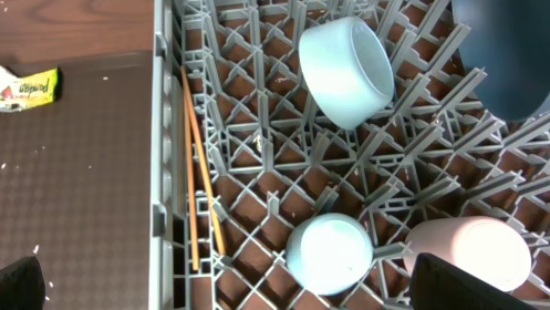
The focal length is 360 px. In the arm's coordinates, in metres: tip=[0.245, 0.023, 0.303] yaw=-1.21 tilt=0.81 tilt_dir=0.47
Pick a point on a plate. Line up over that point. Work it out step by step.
Plate: at (526, 29)
Spot straight below the gripper: (262, 293)
Offset right in the picture ≈ 0.258 m
Offset up in the picture ≈ 0.232 m
Picture right, in the arm's axes = (cos(yaw), sin(yaw)) = (cos(-1.21), sin(-1.21)) = (0.353, -0.936)
Picture up, in the arm's axes = (-sin(yaw), cos(yaw)) = (0.936, 0.353)
Move = offset right × picture right + offset up × picture up = 0.258 × (0.353, -0.936) + 0.232 × (0.936, 0.353) = (0.308, -0.160) m
Target = tip + move = (0.245, 0.023) + (0.308, -0.160) = (0.553, -0.137) m
Length of the move = √(0.308² + (-0.160)²) = 0.347 m
Lined up before moving (within 0.02 m)? 0.347 ≥ 0.02, so no
